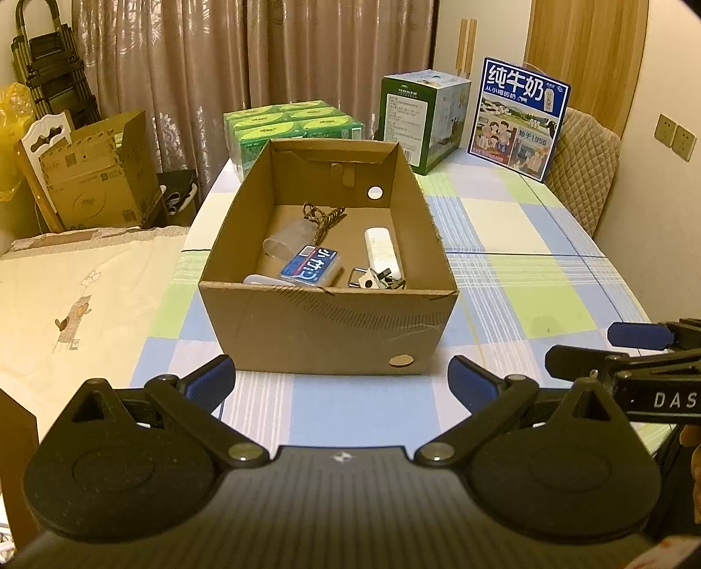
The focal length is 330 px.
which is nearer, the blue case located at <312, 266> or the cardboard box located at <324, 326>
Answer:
Going with the cardboard box.
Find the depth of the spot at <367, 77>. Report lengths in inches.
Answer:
Depth: 53.3 in.
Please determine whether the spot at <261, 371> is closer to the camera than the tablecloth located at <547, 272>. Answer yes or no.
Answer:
yes
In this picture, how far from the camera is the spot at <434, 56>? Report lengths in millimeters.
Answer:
Looks like 1244 mm.
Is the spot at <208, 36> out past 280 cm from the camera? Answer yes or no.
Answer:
no
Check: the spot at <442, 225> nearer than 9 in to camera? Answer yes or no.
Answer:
no
